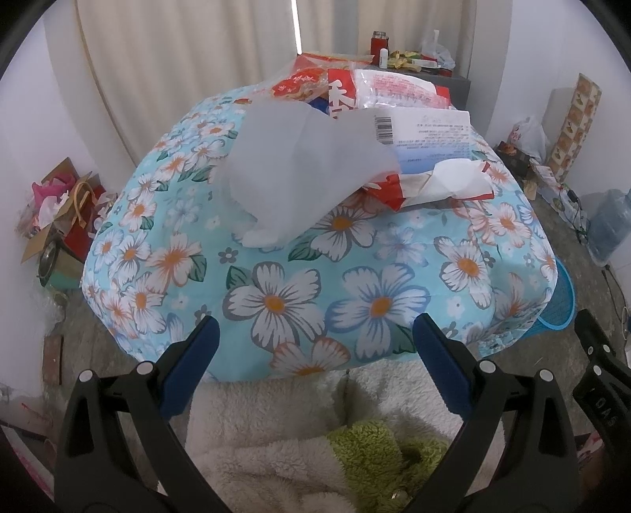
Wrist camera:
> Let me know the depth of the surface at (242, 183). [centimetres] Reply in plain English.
Estimated at 15.6 cm.
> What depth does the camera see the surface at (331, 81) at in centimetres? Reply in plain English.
About 21.0 cm.
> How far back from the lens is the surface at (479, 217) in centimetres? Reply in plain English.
The depth is 21.3 cm.
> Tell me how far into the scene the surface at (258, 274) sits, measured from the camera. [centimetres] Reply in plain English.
That's 19.0 cm.
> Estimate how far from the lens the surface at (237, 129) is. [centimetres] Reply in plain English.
I'd estimate 34.5 cm.
